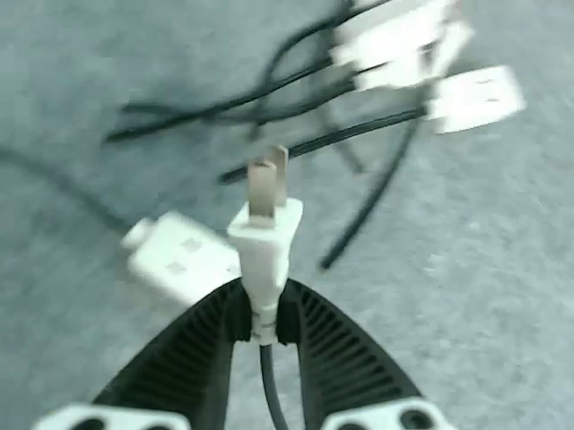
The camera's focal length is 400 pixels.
depth to the spot at x=399, y=222: 22.2 centimetres
more distant: the white plug @ x=266, y=235 or the spot at x=98, y=373: The spot at x=98, y=373
Euclidean distance the white plug @ x=266, y=235 to the spot at x=544, y=38: 29.5 centimetres
the spot at x=30, y=322 compared to the spot at x=473, y=305, nearer: The spot at x=30, y=322
camera depth of the spot at x=121, y=33: 20.2 centimetres
straight-line distance the spot at x=473, y=305 to the spot at x=121, y=33: 23.3 centimetres
